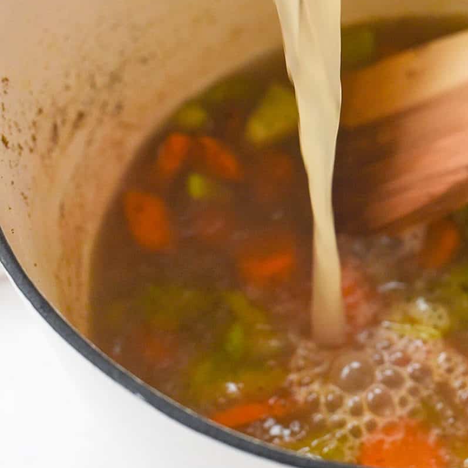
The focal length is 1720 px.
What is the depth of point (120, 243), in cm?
50.4
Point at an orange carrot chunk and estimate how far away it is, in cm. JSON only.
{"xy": [403, 449], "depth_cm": 45.6}
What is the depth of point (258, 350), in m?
0.477
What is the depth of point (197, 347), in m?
0.478
